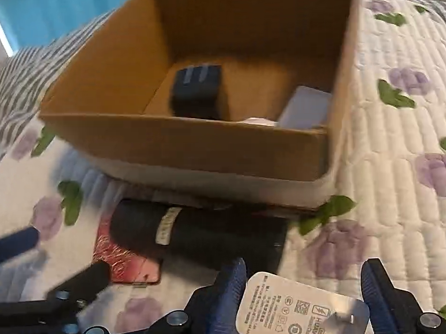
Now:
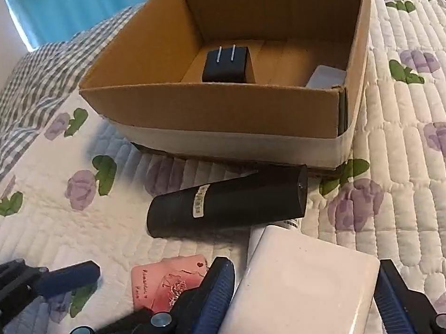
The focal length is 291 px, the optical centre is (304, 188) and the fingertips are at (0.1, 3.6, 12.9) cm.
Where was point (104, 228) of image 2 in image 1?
[70, 261]
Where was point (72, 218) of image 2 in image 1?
[38, 249]
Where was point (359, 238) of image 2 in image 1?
[341, 286]
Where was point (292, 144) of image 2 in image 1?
[268, 185]
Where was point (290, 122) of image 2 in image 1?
[266, 163]
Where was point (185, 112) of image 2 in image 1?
[152, 146]
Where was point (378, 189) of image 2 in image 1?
[363, 232]
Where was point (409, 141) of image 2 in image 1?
[398, 176]
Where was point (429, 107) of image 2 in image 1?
[421, 135]
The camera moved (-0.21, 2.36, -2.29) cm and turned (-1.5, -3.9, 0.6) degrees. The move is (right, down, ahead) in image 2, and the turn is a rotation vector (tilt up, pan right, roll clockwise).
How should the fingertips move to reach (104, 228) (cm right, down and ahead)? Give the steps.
Same point in image 1: (70, 261)
Lens distortion: too large to triangulate
Depth by eye ≈ 22.7 cm
Right of the camera ≈ -19.0 cm
Down from the camera ≈ 3.8 cm
Offset = (right, down, depth) - fingertips = (-19.0, 3.8, 22.7) - (0.1, 3.6, 12.9) = (-19.1, 0.2, 9.8) cm
Between the fingers? no
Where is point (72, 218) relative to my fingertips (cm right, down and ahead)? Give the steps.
Same point in image 1: (38, 249)
Lens distortion: too large to triangulate
Depth by eye ≈ 21.9 cm
Right of the camera ≈ -22.9 cm
Down from the camera ≈ 3.0 cm
Offset = (right, down, depth) - fingertips = (-22.9, 3.0, 21.9) - (0.1, 3.6, 12.9) = (-23.0, -0.6, 9.0) cm
Between the fingers? no
